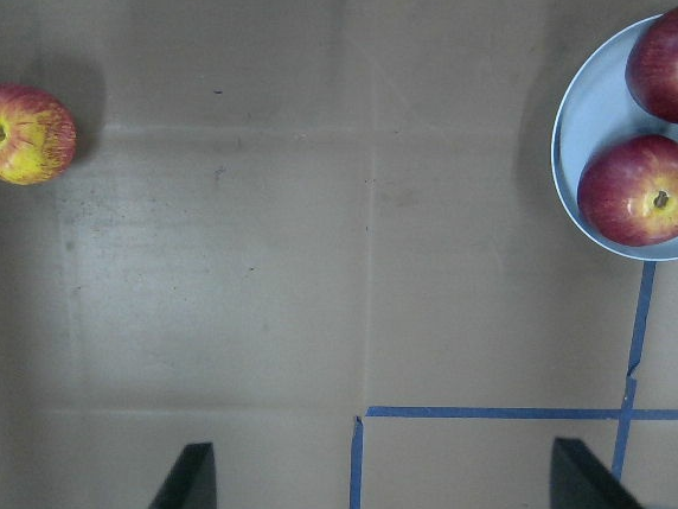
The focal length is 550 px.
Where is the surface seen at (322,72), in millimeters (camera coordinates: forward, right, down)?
(417, -12, -137)

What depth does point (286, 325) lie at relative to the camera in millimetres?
463

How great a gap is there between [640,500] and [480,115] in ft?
1.251

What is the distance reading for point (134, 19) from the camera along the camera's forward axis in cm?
40.8

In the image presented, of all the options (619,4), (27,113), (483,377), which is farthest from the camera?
(483,377)

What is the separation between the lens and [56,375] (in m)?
0.471

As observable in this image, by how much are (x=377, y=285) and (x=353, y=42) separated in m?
0.190

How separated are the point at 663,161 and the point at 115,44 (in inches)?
15.71

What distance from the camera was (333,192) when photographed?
17.22 inches

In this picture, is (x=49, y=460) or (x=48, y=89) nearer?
(x=48, y=89)

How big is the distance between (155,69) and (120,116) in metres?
0.046

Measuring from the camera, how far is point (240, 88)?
41.9 cm

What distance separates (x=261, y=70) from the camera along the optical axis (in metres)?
0.416

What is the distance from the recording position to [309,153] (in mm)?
431

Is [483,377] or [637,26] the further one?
[483,377]

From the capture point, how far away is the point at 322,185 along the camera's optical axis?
0.436 m

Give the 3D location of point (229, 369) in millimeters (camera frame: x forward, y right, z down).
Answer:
(472, -94, 99)

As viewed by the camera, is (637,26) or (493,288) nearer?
(637,26)

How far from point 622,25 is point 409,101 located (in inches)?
6.56

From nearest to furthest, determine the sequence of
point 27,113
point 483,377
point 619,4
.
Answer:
point 27,113
point 619,4
point 483,377

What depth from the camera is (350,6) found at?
1.332ft

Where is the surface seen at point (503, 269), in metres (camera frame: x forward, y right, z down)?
(0.452, 0.135, 0.013)

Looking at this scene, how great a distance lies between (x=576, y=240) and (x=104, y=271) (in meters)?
0.386
